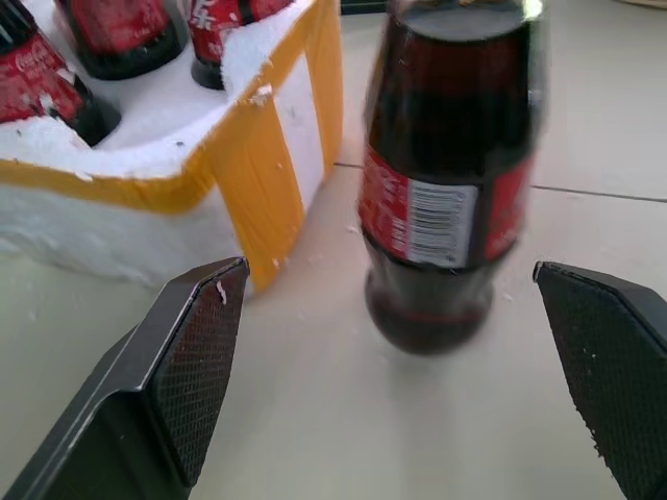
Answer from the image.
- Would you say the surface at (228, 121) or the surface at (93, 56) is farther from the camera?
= surface at (93, 56)
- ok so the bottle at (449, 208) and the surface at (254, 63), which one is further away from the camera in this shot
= surface at (254, 63)
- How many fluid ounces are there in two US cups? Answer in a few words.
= 16 fluid ounces
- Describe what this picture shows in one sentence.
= A gripper's two black jaws are open on either side of a dark cola bottle with a red label, next to a white foam box with yellow tape that holds more bottles.
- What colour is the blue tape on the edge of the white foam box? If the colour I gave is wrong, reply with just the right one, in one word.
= Yellow
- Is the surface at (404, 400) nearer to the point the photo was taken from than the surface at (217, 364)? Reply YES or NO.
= NO.
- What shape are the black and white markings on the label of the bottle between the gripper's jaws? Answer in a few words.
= Parallel straight bars
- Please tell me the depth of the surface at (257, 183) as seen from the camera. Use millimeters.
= 174
